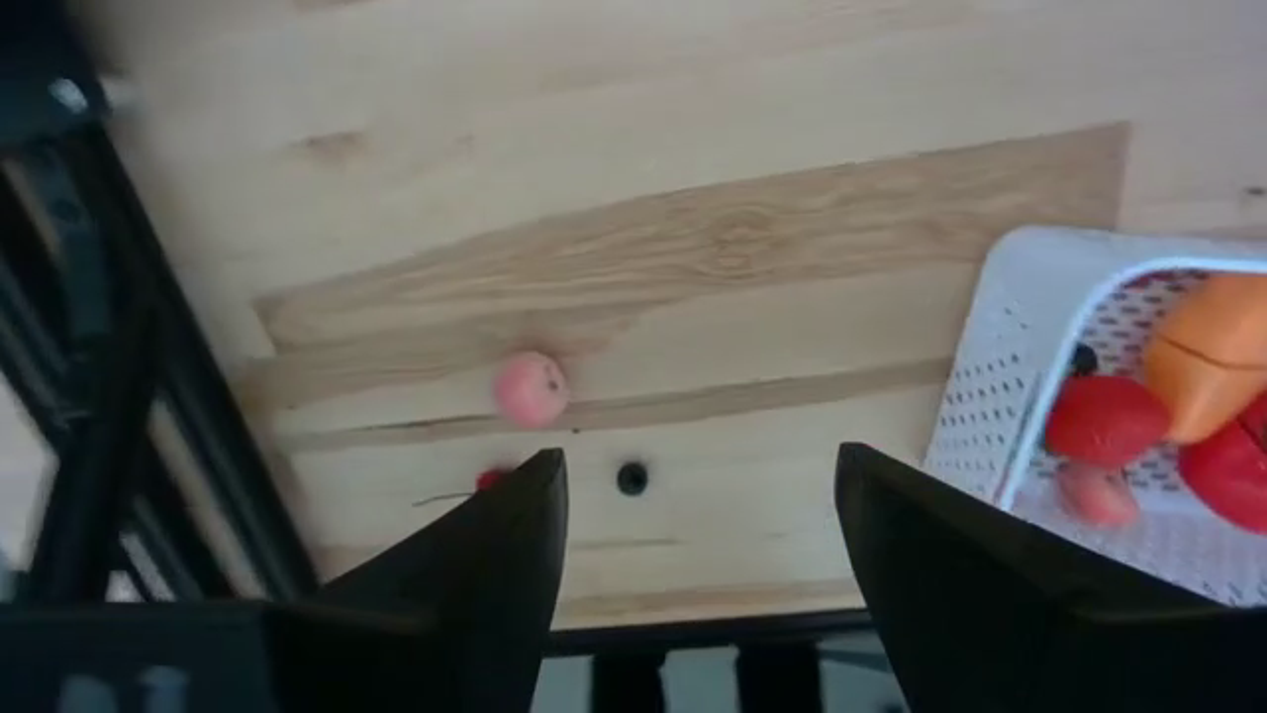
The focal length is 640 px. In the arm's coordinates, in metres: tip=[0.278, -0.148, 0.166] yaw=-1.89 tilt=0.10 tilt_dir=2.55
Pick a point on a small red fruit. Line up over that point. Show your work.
Small red fruit: at (1111, 418)
Spot straight below the gripper: (677, 227)
Error right in the picture ≈ 0.170 m
Error up in the picture ≈ -0.063 m
Picture right, in the arm's axes = (cos(yaw), sin(yaw)) = (cos(-1.89), sin(-1.89)) = (-0.314, -0.949)
Picture up, in the arm's axes = (-sin(yaw), cos(yaw)) = (0.949, -0.314)
Move = error right × picture right + error up × picture up = 0.170 × (-0.314, -0.949) + (-0.063) × (0.949, -0.314) = (-0.113, -0.142) m
New position = tip + move = (0.278, -0.148) + (-0.113, -0.142) = (0.165, -0.290) m
Length of the move = √((-0.113)² + (-0.142)²) = 0.181 m
Lined up before moving (within 0.02 m)? 0.181 ≥ 0.02, so no
